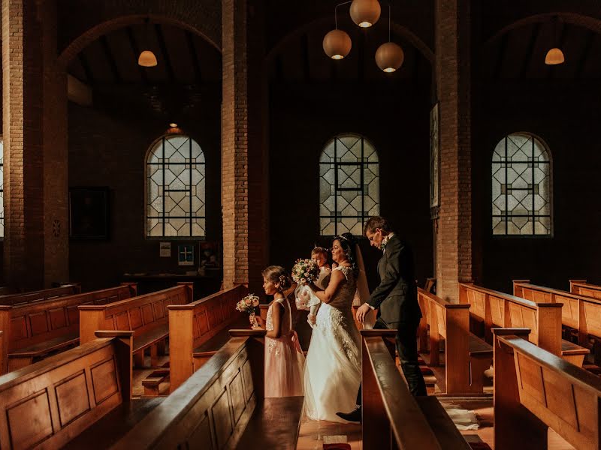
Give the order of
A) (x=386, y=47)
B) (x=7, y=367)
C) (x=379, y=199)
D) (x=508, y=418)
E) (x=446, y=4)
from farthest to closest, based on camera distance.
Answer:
(x=379, y=199)
(x=446, y=4)
(x=386, y=47)
(x=7, y=367)
(x=508, y=418)

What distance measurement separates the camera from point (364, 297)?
5.70 meters

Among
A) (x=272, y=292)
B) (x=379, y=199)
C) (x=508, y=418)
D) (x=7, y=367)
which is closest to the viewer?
(x=508, y=418)

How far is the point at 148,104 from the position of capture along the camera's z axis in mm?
13658

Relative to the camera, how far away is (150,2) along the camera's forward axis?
10626mm

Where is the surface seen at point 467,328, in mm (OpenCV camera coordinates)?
(1790, 1114, 5843)

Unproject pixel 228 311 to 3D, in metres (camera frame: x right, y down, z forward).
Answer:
(-1.06, 1.28, 8.10)

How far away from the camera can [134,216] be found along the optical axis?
1367 cm

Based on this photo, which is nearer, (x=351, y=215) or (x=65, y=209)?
(x=65, y=209)

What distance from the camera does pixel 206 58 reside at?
13106 mm

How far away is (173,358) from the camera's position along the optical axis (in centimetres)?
574

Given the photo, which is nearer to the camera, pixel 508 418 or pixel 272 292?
pixel 508 418

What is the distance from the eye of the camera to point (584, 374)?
260 centimetres

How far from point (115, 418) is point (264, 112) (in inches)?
316

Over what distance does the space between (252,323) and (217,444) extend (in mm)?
2426

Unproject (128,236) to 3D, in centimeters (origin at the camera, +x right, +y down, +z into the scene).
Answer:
(-425, 29, 1362)

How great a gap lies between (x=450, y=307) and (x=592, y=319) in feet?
6.89

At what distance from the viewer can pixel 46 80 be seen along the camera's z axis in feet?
33.5

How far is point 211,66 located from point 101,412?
11.0m

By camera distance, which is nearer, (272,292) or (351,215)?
(272,292)

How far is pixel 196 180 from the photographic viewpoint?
45.5ft

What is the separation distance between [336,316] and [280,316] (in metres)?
0.52

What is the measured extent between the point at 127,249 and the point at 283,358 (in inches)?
380
